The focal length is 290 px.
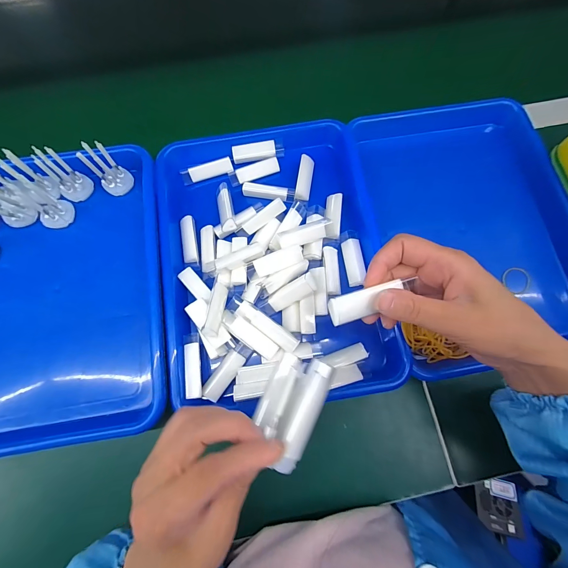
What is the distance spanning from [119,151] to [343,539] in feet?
1.53

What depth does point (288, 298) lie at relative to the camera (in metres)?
0.32

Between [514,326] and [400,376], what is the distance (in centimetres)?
13.2

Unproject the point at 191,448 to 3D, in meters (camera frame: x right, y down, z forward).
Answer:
(-0.055, 0.098, 0.175)

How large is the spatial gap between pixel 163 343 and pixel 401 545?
0.905 feet

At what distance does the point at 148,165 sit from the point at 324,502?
1.409 feet

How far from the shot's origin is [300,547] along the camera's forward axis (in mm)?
246

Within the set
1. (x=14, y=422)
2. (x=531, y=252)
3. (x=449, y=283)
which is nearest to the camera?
(x=449, y=283)

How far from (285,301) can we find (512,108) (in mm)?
395

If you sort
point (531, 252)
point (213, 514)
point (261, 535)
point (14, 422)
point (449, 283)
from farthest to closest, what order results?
point (531, 252) > point (14, 422) > point (261, 535) > point (449, 283) > point (213, 514)

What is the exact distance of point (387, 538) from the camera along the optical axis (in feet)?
0.80

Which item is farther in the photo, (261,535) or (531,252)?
(531,252)

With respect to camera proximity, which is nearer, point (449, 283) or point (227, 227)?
point (449, 283)

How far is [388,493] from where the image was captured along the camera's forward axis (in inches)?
11.93

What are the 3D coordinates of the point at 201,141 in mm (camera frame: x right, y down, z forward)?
(-104, -181, 370)

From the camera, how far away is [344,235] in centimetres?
35.1

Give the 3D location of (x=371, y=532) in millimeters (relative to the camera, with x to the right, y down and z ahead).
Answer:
(76, 216, 254)

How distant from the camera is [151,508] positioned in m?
0.16

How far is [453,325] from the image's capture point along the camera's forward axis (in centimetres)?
19.3

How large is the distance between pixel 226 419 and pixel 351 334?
0.19m

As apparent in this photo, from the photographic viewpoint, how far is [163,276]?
327 millimetres

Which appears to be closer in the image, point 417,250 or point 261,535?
point 417,250

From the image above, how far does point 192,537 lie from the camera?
0.558ft
